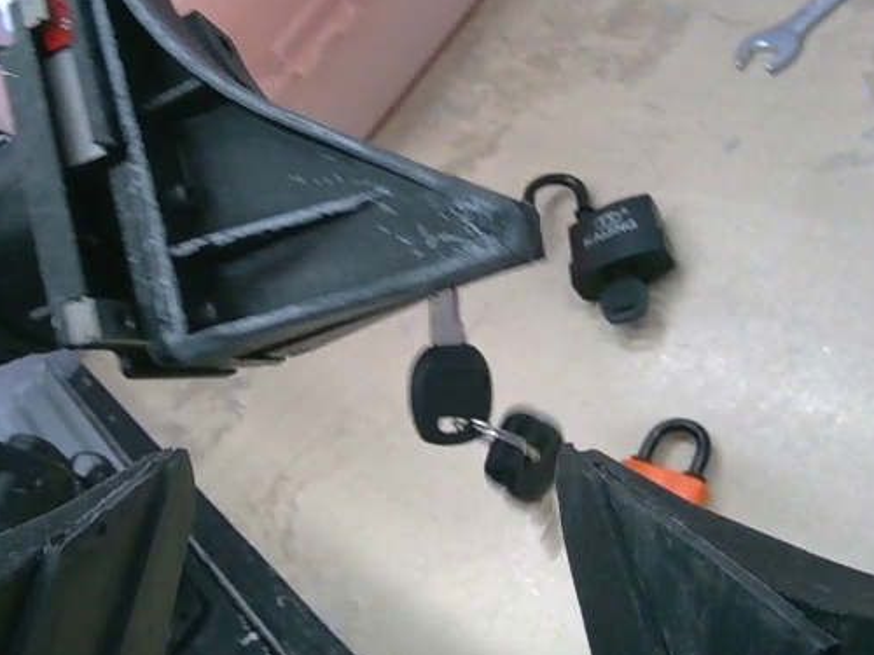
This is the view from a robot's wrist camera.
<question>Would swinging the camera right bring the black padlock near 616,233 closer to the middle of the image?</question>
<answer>yes</answer>
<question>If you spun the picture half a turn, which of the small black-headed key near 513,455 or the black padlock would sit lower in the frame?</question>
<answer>the black padlock</answer>
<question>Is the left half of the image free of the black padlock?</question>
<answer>yes</answer>
